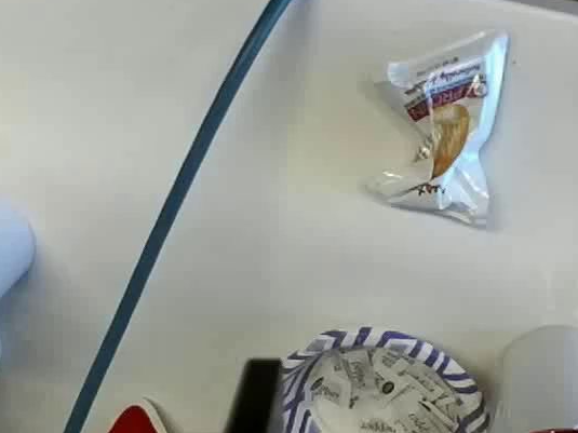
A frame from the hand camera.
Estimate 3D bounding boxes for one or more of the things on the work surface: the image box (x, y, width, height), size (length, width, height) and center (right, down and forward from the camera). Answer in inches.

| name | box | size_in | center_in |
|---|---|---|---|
| snack wrapper packet | [367, 32, 141, 195] | [3.7, 2.4, 1.0] | [3.1, -1.9, 16.7] |

